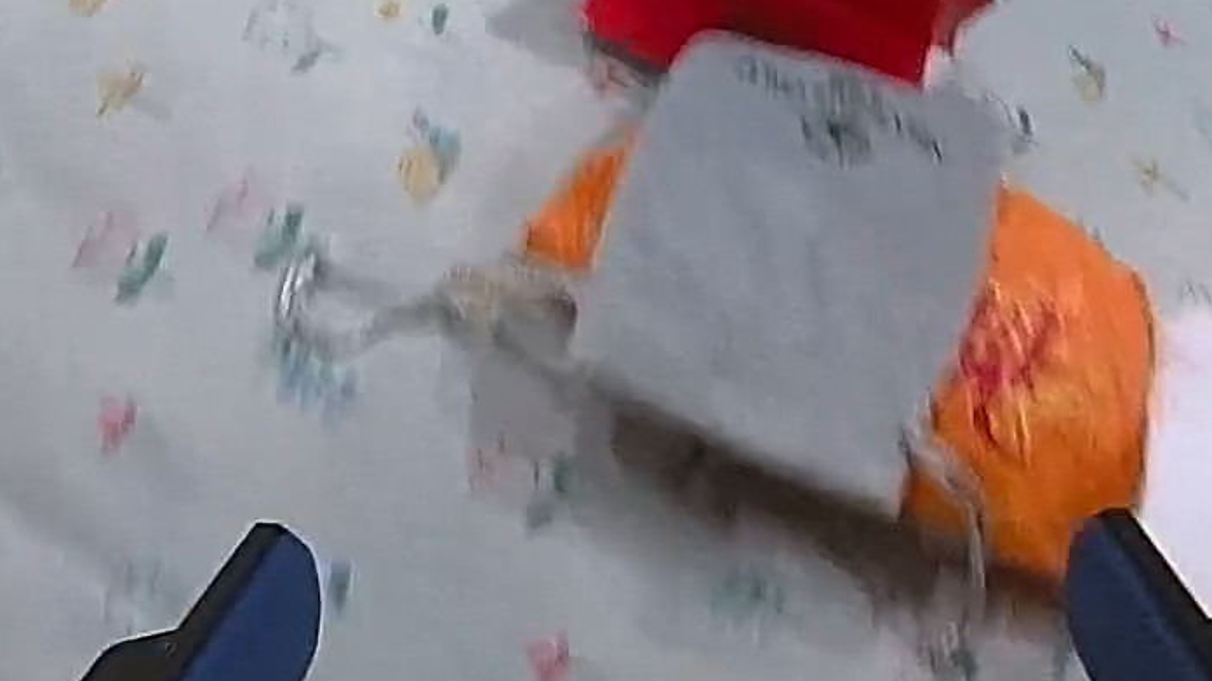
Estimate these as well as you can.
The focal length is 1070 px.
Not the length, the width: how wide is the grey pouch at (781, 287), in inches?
Looks like 2.9in.

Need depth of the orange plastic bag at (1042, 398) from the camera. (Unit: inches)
Estimated at 8.3in.

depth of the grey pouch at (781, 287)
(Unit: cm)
Around 20.5cm.

